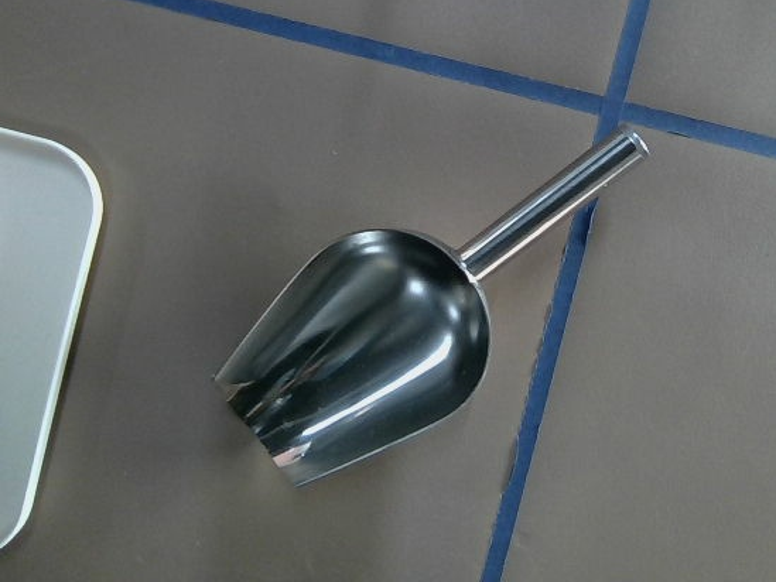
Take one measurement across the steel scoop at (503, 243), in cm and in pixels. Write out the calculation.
Physical span ≈ 23.2 cm
Edge pixels: (255, 430), (640, 141)
Apparent span = sqrt((640 - 255)^2 + (430 - 141)^2) = 481 px
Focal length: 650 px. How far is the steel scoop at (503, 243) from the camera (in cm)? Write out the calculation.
Distance from the camera = focal length * physical span / apparent span = 650 * 23.2 / 481 = 31.4 cm
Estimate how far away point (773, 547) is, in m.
0.34
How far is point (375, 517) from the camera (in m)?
0.34
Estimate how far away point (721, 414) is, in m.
0.34
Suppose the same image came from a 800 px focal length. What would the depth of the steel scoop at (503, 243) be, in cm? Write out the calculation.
Distance from the camera = focal length * physical span / apparent span = 800 * 23.2 / 481 = 38.6 cm
